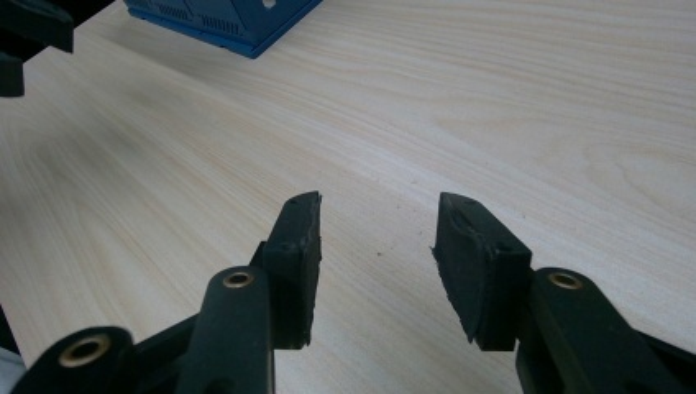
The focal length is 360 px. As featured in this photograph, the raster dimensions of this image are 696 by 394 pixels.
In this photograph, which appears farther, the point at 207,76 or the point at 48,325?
the point at 207,76

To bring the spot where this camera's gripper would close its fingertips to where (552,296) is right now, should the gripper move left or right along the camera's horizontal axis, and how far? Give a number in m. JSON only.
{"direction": "right", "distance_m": 0.029}

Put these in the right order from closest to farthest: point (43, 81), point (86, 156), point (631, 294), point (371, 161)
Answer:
point (631, 294) → point (371, 161) → point (86, 156) → point (43, 81)

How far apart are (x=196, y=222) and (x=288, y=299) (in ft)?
0.52

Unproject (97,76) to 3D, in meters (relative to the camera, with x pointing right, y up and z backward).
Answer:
(-0.250, 0.121, -0.355)

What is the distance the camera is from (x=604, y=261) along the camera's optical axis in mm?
145

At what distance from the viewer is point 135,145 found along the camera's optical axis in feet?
0.90

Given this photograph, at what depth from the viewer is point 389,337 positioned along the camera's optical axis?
0.15 meters

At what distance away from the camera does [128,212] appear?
233mm

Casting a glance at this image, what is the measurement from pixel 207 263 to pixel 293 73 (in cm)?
15.7

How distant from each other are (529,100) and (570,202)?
6.9 cm

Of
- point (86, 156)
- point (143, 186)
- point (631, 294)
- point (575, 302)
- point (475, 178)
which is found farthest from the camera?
point (86, 156)

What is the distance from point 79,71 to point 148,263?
29.1 centimetres

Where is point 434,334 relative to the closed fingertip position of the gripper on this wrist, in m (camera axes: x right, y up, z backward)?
(0.027, -0.050, -0.034)

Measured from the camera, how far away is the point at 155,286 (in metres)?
0.20

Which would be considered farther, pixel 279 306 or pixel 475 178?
pixel 475 178

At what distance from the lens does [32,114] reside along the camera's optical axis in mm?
344

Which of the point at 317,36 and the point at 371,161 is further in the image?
the point at 317,36

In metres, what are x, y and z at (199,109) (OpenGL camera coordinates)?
(-0.116, 0.068, -0.278)

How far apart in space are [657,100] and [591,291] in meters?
0.17

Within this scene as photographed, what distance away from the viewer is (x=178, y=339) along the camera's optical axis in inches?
2.60

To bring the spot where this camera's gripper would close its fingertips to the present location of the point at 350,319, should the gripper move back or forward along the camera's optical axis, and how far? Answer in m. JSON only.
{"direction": "forward", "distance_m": 0.046}

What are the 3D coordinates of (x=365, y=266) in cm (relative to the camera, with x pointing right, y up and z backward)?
(0.9, -3.4, -17.1)

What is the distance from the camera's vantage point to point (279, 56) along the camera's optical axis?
0.29 metres

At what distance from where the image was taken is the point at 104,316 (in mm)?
193

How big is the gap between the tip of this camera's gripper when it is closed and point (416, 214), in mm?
72

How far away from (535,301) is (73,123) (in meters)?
0.38
